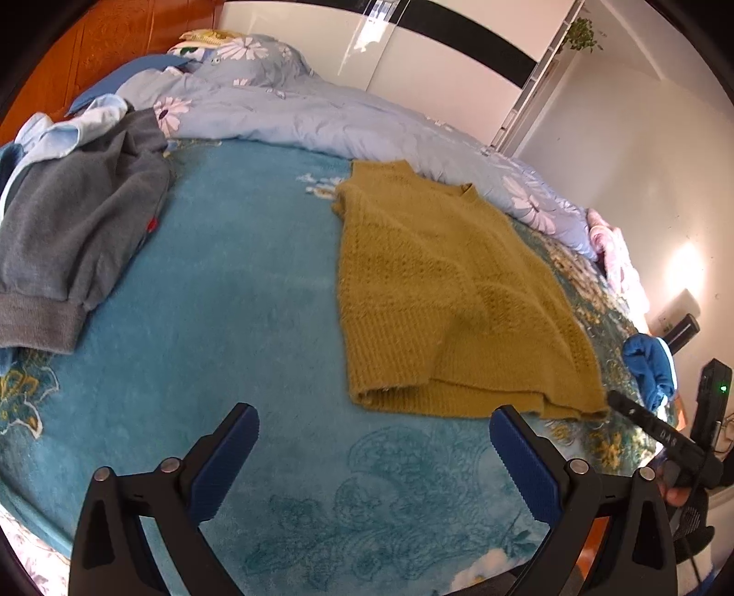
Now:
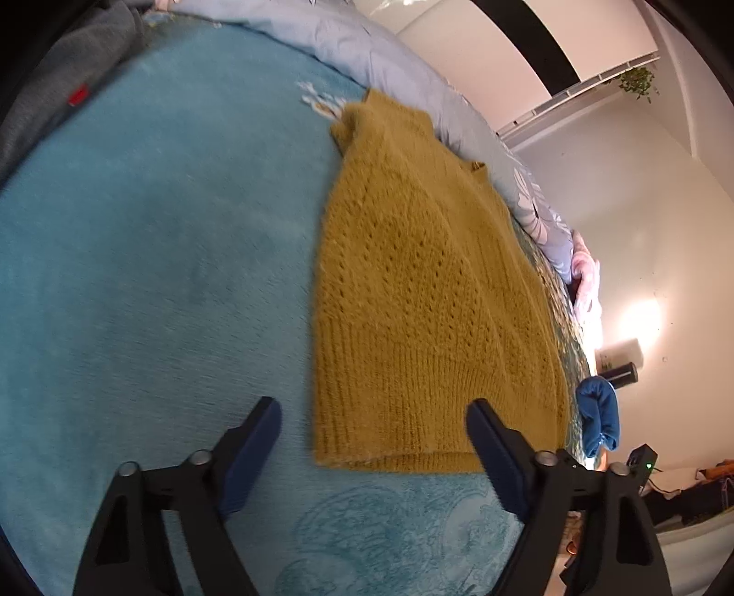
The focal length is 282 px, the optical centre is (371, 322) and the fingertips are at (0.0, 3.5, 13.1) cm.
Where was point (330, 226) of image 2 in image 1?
[340, 272]
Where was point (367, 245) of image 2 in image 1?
[367, 274]
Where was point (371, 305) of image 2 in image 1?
[371, 299]
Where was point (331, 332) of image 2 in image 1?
[349, 326]
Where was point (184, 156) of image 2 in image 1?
[242, 253]
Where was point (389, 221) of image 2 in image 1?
[377, 256]
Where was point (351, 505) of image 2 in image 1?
[387, 439]
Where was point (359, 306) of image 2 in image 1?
[361, 304]
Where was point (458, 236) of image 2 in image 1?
[447, 251]
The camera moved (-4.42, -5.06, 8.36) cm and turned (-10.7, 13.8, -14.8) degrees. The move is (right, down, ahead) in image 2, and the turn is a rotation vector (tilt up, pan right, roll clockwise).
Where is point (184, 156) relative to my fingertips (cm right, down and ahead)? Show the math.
In image 1: (242, 253)
Lens distortion: too large to triangulate
Estimated depth ≈ 12.4 cm
Right of the camera ≈ -11.7 cm
Down from the camera ≈ -10.4 cm
From the fingertips = (right, down, depth) - fingertips = (-11.7, -10.4, 12.4) - (0.0, 3.5, 13.1) = (-11.7, -13.9, -0.7) cm
If I closed now, would that point be between the fingertips? no
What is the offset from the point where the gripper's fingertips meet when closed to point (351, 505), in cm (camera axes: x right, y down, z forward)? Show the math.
In image 1: (387, 439)
Lens distortion: too large to triangulate
Estimated depth ≈ 12.3 cm
Right of the camera ≈ -1.0 cm
Down from the camera ≈ 9.5 cm
From the fingertips = (right, down, depth) - fingertips = (-1.0, 9.5, 12.3) - (0.0, 3.5, 13.1) = (-1.0, 6.0, -0.8) cm
If I closed now, would that point be between the fingertips? no
